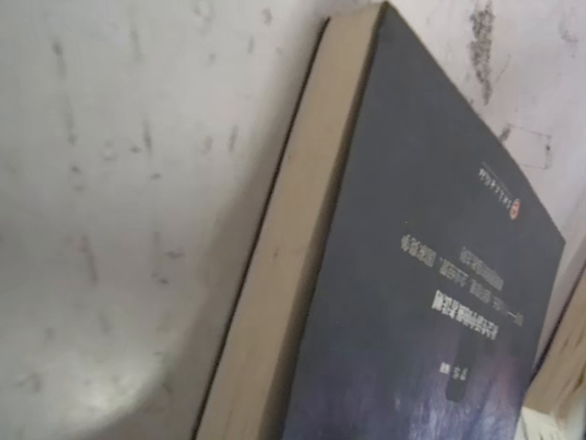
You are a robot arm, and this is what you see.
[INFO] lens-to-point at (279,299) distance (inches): 3.7
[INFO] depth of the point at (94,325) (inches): 3.3
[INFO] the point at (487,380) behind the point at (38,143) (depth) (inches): 3.3
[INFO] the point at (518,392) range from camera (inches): 7.3
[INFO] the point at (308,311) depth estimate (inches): 3.5
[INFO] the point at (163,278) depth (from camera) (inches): 3.6
